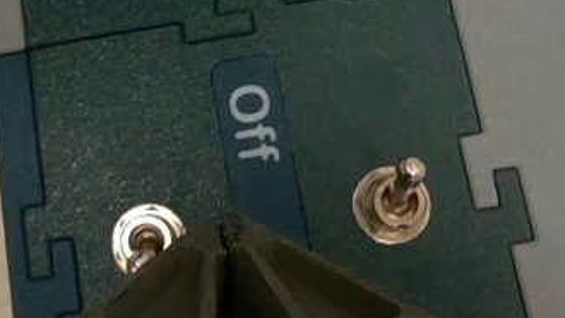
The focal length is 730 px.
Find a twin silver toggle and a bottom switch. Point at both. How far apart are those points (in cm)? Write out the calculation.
Twin silver toggle: pixel (394, 200), depth ≈ 15.4 cm
Bottom switch: pixel (144, 236), depth ≈ 16.3 cm
Offset across the image ≈ 5.4 cm
Depth offset = 16.3 - 15.4 = 0.9 cm
Straight-line distance = sqrt(offset across the image^2 + depth offset^2) = sqrt(5.4^2 + 0.9^2) = 5.5 cm
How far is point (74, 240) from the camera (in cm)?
16.5
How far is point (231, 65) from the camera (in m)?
0.170
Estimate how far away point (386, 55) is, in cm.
16.8
